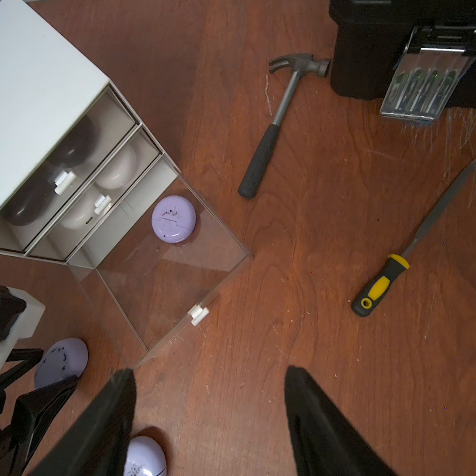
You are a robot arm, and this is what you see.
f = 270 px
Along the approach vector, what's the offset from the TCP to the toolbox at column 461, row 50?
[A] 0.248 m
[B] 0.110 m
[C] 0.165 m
[C]
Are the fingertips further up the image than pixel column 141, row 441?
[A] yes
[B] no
[A]
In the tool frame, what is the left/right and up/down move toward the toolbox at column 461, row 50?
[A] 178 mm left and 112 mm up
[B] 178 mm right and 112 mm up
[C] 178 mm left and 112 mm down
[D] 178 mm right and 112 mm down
[B]
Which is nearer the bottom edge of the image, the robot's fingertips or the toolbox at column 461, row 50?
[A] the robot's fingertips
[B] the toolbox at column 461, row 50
[A]
